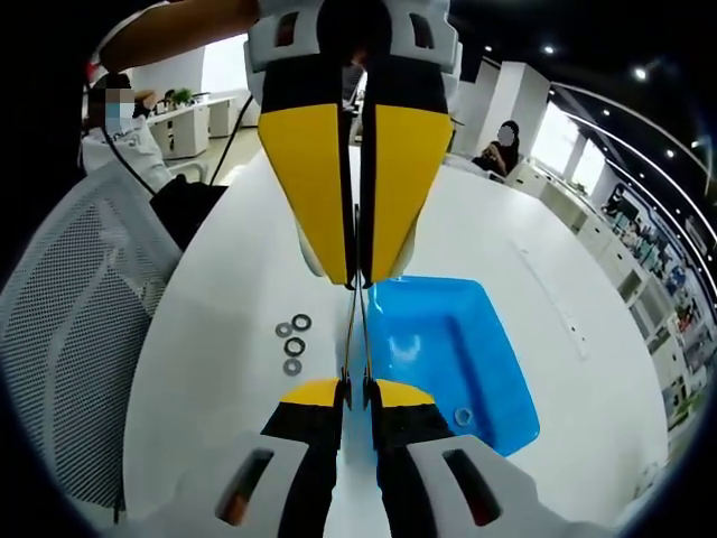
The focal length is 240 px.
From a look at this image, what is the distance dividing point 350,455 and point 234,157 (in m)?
3.20

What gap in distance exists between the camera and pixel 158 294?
0.21 meters

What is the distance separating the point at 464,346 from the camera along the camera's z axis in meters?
0.22

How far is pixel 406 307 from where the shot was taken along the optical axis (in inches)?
9.06

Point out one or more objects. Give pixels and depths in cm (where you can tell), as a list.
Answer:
- tweezers (365,335)
- table (213,392): 14.7 cm
- blue container (481,326): 20.9 cm

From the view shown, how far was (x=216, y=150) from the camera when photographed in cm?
258.1

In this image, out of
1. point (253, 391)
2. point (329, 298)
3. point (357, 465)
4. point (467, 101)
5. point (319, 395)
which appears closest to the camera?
point (319, 395)

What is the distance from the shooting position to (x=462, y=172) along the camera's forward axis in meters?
0.76

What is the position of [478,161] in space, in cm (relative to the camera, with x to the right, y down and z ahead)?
(120.5, -115.0, 202.1)

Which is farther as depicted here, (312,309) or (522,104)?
(522,104)

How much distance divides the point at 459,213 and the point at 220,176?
7.976 ft

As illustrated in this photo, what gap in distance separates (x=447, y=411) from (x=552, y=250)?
565mm

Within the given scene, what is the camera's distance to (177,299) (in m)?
0.20

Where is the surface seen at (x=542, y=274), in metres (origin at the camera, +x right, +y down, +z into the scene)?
(0.366, 0.000, 0.377)

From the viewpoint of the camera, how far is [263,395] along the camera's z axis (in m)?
0.16

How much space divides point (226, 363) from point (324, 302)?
115 mm

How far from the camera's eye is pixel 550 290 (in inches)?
13.45

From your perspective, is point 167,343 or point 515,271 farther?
point 515,271
